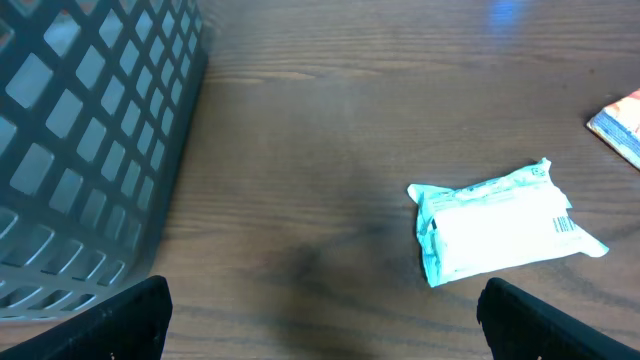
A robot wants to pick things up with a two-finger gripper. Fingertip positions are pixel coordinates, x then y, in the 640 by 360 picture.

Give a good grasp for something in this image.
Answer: [[477, 178], [522, 280]]

